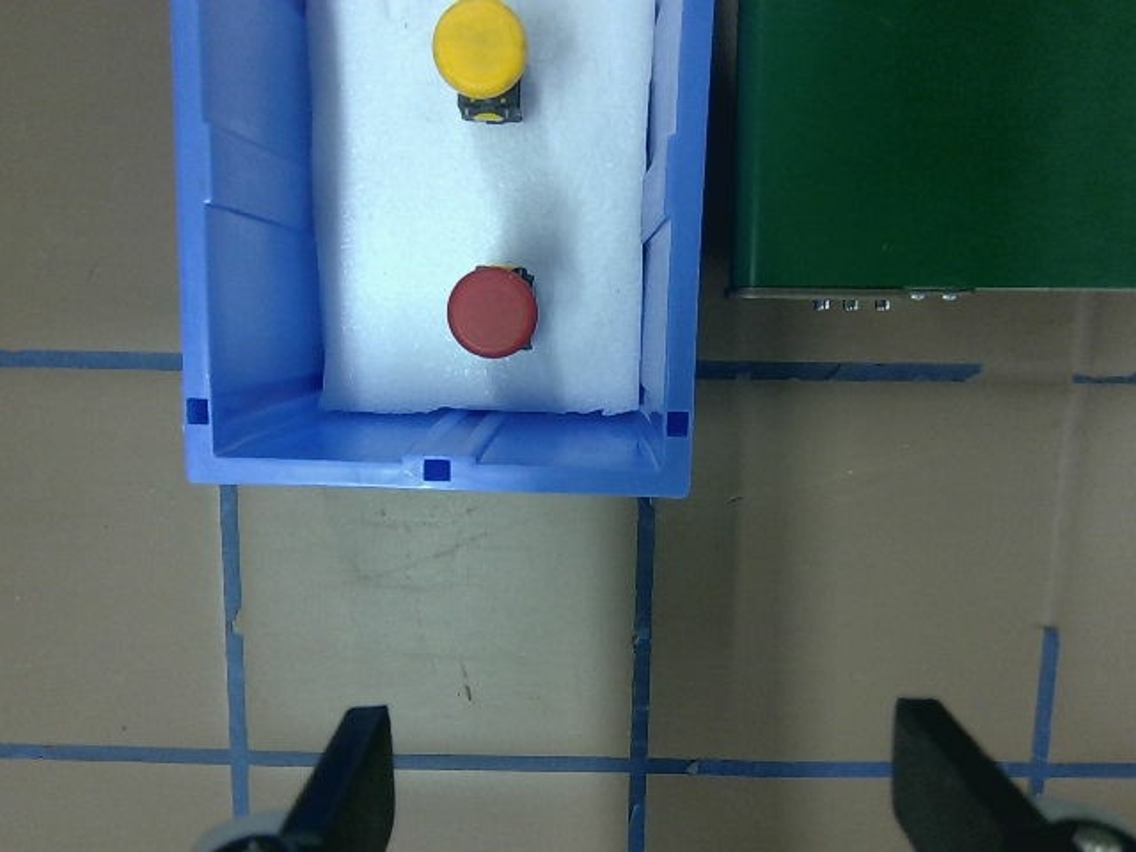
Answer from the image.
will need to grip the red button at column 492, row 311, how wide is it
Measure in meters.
~0.038 meters
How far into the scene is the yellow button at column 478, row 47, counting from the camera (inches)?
~13.0 inches
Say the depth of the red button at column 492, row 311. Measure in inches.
~13.5 inches
